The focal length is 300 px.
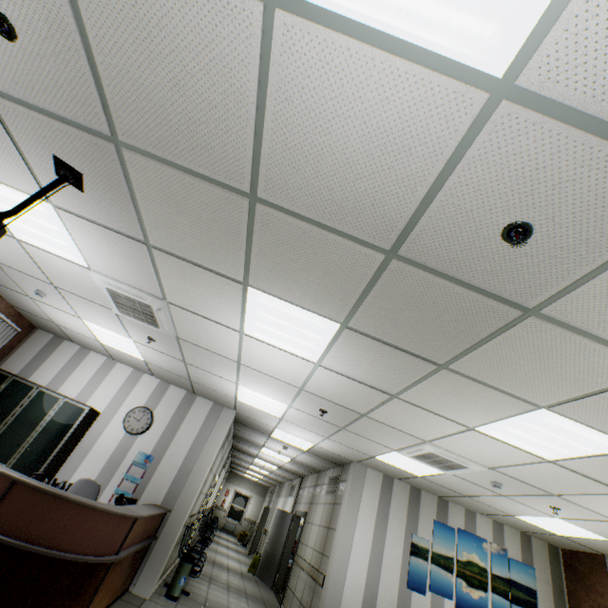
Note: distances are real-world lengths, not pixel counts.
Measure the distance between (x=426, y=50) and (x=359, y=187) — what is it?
0.65m

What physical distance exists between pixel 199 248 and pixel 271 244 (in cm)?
74

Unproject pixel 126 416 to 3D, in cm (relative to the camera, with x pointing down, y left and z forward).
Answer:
(238, 375, 643)

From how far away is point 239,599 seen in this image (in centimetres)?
716

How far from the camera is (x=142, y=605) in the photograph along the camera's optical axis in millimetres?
4781

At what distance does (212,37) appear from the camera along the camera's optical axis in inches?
55.1

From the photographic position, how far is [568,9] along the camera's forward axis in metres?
1.00

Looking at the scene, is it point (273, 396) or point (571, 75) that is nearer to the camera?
point (571, 75)

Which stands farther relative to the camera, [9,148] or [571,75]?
[9,148]

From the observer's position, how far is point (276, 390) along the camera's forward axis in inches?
194

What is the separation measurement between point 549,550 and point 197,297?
9.37 metres

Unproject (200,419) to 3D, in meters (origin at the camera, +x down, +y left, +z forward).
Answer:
(2.56, 2.29, 6.75)

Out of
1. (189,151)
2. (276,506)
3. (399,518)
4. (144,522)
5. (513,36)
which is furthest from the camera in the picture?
(276,506)

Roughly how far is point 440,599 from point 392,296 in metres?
7.13

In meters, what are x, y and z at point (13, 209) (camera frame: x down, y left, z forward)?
(-0.67, 2.05, 2.15)

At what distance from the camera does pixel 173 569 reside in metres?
7.32

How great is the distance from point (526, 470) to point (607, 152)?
4399 mm

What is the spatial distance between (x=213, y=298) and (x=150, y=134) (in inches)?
66.8

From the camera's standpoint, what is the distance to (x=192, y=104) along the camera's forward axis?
1682 millimetres

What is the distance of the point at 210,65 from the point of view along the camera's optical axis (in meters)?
1.49

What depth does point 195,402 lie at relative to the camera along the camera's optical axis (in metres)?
6.91

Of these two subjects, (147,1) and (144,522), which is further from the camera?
(144,522)

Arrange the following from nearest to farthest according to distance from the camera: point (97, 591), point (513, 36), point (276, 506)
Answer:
point (513, 36) < point (97, 591) < point (276, 506)
